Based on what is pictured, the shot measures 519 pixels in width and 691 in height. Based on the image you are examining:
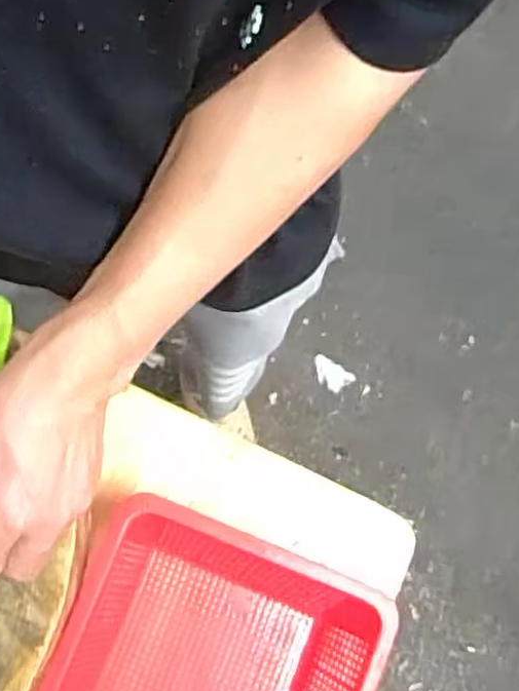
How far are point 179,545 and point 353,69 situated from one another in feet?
1.274

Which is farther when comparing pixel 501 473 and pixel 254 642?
pixel 501 473

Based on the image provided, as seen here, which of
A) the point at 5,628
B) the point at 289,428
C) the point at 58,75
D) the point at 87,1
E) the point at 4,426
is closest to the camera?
the point at 87,1

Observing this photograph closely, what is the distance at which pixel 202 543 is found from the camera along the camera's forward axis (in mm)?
559

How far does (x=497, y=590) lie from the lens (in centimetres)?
139.6

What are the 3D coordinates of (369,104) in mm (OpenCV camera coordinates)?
(48, -106, 331)

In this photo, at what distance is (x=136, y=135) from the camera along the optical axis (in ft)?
1.188

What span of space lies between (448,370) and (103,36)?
1.281m

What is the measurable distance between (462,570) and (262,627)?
0.932m

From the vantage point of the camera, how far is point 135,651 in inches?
21.59

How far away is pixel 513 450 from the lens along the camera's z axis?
4.807ft

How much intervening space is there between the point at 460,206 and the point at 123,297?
4.395 ft

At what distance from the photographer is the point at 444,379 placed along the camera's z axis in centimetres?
147.9

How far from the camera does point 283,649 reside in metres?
0.571

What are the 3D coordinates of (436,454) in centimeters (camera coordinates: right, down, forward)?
(35.4, 22.5, 144.3)

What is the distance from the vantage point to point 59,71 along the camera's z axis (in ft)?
1.040

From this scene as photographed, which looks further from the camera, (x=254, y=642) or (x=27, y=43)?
(x=254, y=642)

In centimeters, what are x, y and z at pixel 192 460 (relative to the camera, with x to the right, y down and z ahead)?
(-6.1, 10.5, 62.3)

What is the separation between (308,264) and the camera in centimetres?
60.0

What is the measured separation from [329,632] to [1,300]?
37.3 centimetres

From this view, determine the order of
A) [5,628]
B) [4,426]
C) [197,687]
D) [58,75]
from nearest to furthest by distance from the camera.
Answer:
[58,75] < [4,426] < [5,628] < [197,687]

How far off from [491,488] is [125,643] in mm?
1071

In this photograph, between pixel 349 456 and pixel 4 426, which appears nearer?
pixel 4 426
